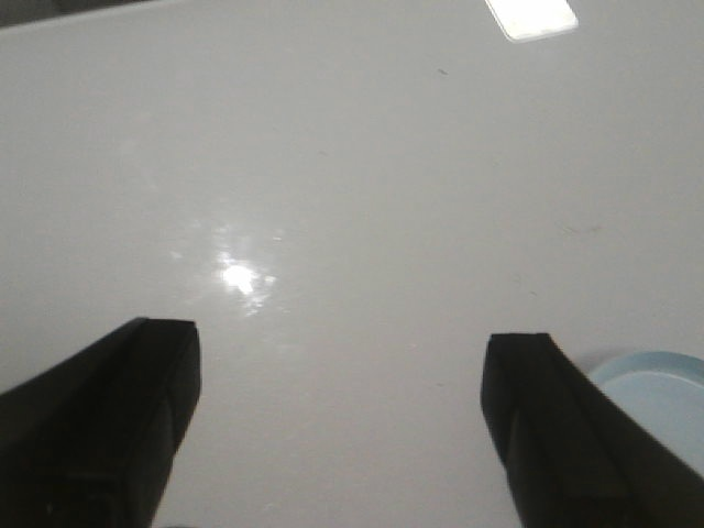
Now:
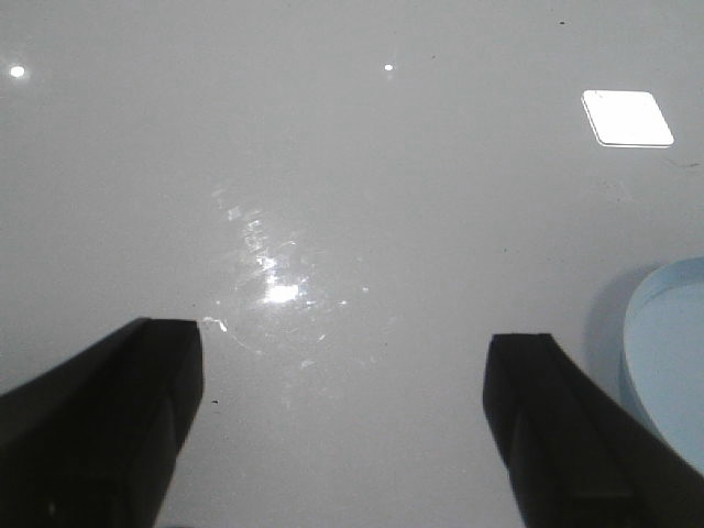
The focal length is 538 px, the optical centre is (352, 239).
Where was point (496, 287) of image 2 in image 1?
[417, 429]
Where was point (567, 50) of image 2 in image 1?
[438, 105]
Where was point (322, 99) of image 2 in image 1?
[202, 241]
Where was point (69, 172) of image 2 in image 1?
out of view
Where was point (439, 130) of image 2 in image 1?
[329, 248]
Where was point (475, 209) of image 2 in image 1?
[382, 339]
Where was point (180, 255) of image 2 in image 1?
hidden
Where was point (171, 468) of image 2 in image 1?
on the gripper
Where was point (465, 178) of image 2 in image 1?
[366, 303]
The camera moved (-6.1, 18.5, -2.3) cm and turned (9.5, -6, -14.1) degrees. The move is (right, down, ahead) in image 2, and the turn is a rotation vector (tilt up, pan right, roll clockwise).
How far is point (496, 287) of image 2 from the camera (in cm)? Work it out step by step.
In image 1: (417, 429)
Lens distortion: small
Without the rotation = (417, 429) rotated by (-9.5, 6, 14.1) degrees = (417, 558)
Parallax in y = 558 − 287 = 271 px
Pixels from centre = 558 − 239 = 319 px
Depth = (focal length × move down − pixels from centre × move ahead) / parallax = (538 × 18.5 − 319 × (-2.3)) / 271 = (9953 − (-733.7)) / 271 = 10686.7 / 271 = 39.4 cm
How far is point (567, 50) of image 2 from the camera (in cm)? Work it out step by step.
In image 1: (438, 105)
Lens distortion: small
Without the rotation = (438, 105) rotated by (-9.5, 6, 14.1) degrees = (513, 226)
Parallax in y = 226 − 50 = 176 px
Pixels from centre = 226 − 239 = -13 px
Depth = (focal length × move down − pixels from centre × move ahead) / parallax = (538 × 18.5 − (-13) × (-2.3)) / 176 = (9953 − 29.9) / 176 = 9923.1 / 176 = 56.4 cm
